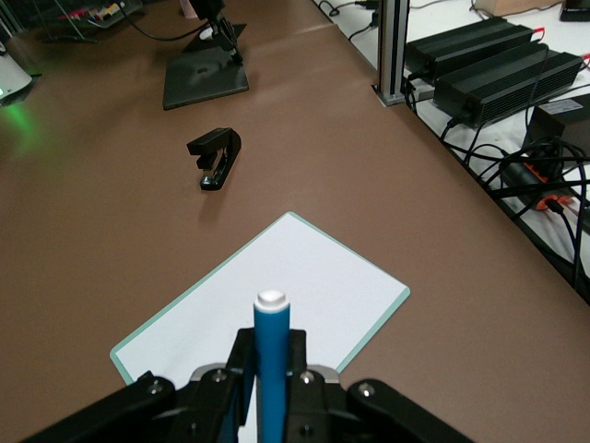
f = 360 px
**Along the viewing direction, how far away is point (566, 309)?**
Seen from the camera, point (566, 309) lies at a depth of 39.2 centimeters.

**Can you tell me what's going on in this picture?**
A black gripper holds a blue marker with a white tip over a whiteboard on a brown table, with a black stapler nearby and electronics and cables off to the side.

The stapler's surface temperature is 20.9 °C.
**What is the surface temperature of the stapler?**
The stapler's surface temperature is 20.9 °C.

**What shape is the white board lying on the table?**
It is a rectangle with rounded corners.

**For this image, determine the depth of the marker at (273, 355).**
The marker at (273, 355) sits 14.5 centimeters from the camera.

**Less than 39 centimeters between the lens and point (328, 172)?**
no

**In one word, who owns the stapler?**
Unknown

